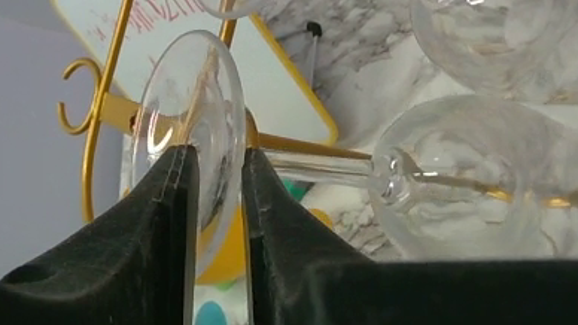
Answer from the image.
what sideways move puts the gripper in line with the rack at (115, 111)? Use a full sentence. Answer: The left/right gap between the gripper fingers and the rack at (115, 111) measures 0.043 m left.
